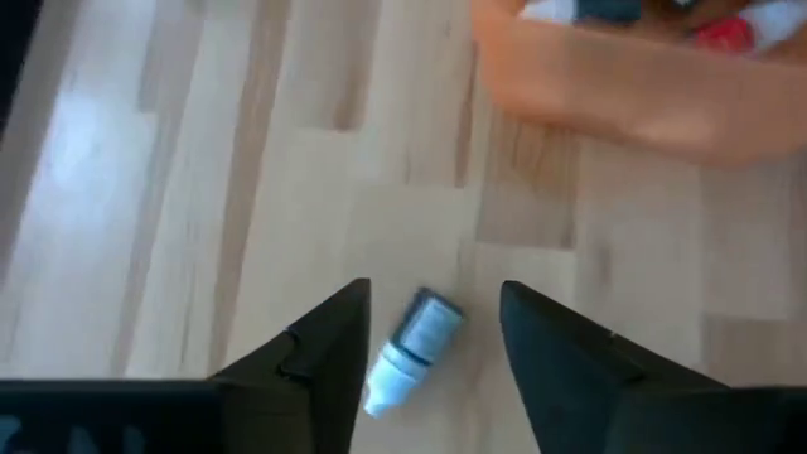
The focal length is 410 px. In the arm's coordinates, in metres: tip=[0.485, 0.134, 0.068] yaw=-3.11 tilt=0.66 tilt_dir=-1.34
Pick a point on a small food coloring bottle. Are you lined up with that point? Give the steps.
Small food coloring bottle: pixel (416, 343)
Where the gripper would land if it went straight down: (452, 316)
Error right in the image ≈ -0.013 m
Error up in the image ≈ -0.010 m
Image right, in the arm's axes = (cos(yaw), sin(yaw)) = (cos(-3.11), sin(-3.11)) = (-1.000, -0.032)
Image up, in the arm's axes = (-sin(yaw), cos(yaw)) = (0.032, -1.000)
Move = error right × image right + error up × image up = -0.013 × (-1.000, -0.032) + (-0.010) × (0.032, -1.000) = (0.013, 0.010) m
Target = tip + move = (0.485, 0.134) + (0.013, 0.010) = (0.498, 0.144) m
Length of the move = √(0.013² + 0.010²) = 0.016 m
Lined up (within 0.02 m)? 0.016 < 0.02, so yes
